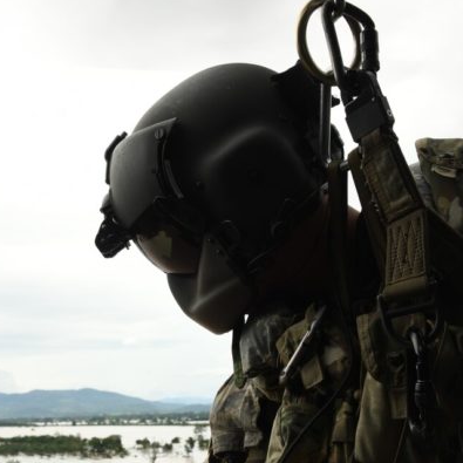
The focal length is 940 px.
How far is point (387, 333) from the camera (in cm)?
81.2
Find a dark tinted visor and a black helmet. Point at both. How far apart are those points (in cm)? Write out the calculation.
Dark tinted visor: pixel (138, 172), depth ≈ 110.4 cm
Black helmet: pixel (215, 183), depth ≈ 107.3 cm
Offset in the image plane ≈ 9.1 cm
Depth offset = 110.4 - 107.3 = 3.1 cm
Total distance = √(offset in the image plane² + depth offset²) = √(9.1² + 3.1²) = 9.6 cm
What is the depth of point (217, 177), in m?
1.071
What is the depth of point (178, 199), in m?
1.071
